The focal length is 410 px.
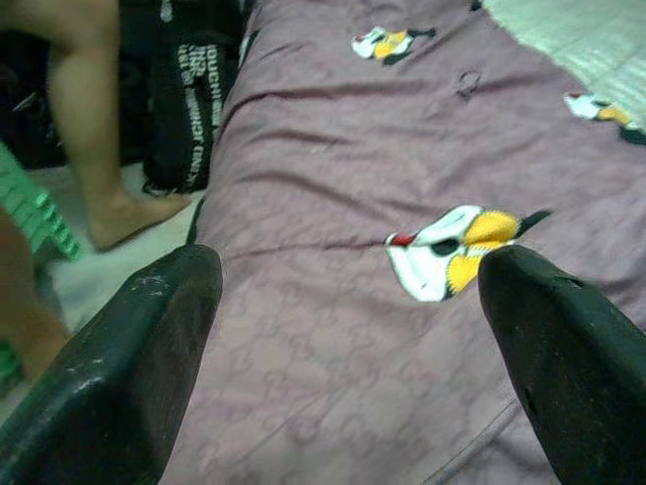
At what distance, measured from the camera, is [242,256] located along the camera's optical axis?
29.3cm

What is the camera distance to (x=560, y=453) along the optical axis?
6.9 centimetres

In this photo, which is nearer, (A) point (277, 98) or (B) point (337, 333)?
(B) point (337, 333)

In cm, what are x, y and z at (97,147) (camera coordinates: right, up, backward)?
(-43.2, 17.8, -77.6)

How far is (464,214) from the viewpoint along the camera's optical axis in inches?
11.62

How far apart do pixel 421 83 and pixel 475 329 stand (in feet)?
1.244

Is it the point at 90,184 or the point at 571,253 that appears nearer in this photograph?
the point at 571,253

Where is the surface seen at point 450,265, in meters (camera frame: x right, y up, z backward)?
(0.083, -0.016, -0.274)

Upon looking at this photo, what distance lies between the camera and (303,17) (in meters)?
0.716

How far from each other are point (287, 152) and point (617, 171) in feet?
0.963

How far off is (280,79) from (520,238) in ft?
1.302

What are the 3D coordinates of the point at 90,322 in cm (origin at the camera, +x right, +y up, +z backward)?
(-3.6, -1.3, -6.3)

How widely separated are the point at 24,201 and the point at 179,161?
32.1 centimetres

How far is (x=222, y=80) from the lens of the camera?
966mm

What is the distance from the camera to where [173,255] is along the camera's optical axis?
8.7 cm

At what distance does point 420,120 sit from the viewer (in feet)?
1.404

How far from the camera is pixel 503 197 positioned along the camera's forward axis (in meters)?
0.332

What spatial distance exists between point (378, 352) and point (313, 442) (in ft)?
0.194

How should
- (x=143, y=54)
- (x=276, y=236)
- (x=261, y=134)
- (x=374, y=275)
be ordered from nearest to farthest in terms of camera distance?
(x=374, y=275)
(x=276, y=236)
(x=261, y=134)
(x=143, y=54)

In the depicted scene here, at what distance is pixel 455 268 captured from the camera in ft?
0.892

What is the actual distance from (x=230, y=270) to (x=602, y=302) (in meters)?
0.241

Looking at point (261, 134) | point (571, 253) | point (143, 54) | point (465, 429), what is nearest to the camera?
point (465, 429)

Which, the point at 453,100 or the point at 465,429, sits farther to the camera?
the point at 453,100
